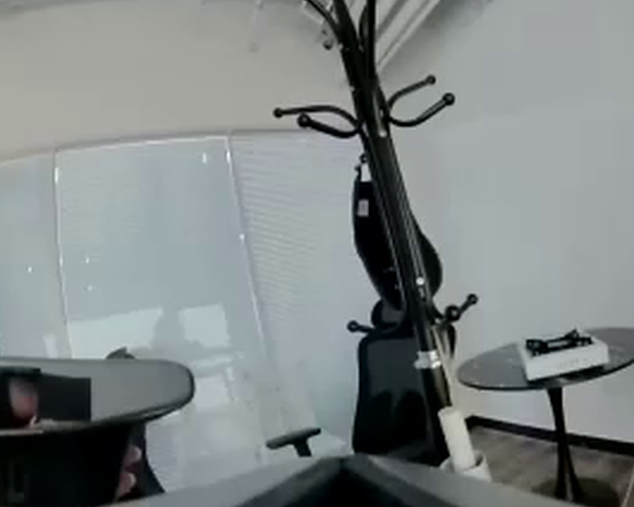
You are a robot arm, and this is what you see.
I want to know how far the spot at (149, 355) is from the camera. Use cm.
186.6 centimeters.

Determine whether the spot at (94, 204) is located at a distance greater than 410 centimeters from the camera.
No.

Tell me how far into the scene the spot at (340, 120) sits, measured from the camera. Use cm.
257.3 centimeters.

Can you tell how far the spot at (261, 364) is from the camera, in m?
2.044 meters.

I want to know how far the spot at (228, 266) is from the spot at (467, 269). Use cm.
152.8 centimeters.

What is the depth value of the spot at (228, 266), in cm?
210.8 centimeters.

